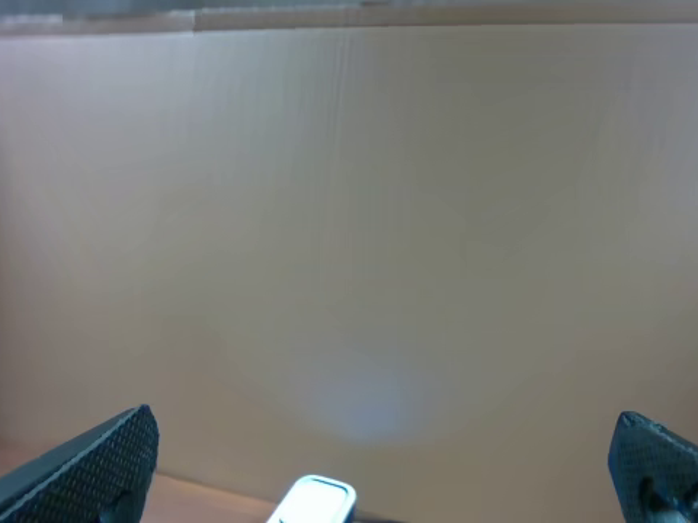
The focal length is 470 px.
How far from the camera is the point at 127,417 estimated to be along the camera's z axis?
0.09m

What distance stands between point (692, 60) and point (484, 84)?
9.89 inches

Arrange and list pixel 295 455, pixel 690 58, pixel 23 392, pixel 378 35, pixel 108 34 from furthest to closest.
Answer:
pixel 23 392 > pixel 108 34 > pixel 295 455 > pixel 378 35 > pixel 690 58

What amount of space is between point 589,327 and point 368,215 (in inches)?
13.34

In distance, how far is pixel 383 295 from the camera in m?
0.69

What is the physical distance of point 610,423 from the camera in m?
0.59

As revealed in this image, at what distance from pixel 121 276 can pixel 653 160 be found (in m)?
0.84

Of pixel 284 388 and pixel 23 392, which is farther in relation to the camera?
pixel 23 392

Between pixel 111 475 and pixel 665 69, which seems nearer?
pixel 111 475

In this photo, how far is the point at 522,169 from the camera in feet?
2.02

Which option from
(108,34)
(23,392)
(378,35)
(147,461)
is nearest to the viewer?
(147,461)

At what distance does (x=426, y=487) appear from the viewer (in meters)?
0.68

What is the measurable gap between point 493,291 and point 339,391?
10.93 inches

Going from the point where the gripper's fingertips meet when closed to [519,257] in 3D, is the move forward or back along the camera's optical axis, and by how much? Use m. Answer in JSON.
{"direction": "forward", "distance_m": 0.527}

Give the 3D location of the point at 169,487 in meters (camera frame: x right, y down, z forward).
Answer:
(-0.298, 0.377, 0.807)

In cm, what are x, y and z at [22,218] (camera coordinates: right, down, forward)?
(-61.0, -8.1, 92.6)

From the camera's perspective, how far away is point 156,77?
808mm

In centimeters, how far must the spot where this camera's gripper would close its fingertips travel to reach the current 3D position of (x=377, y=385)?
62.4

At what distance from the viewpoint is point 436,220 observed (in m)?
0.66

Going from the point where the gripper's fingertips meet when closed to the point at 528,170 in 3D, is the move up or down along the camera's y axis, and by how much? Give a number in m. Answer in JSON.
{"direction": "up", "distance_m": 0.156}

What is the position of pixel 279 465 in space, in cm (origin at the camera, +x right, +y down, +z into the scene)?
(-10.9, 32.6, 76.2)

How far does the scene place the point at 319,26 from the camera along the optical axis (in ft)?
2.32

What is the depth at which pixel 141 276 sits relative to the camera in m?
0.84

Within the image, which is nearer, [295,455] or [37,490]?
[37,490]

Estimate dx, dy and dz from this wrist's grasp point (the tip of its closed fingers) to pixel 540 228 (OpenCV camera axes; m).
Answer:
(0.249, -0.078, 0.517)

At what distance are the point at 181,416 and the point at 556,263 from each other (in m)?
0.65

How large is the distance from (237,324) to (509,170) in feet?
1.57
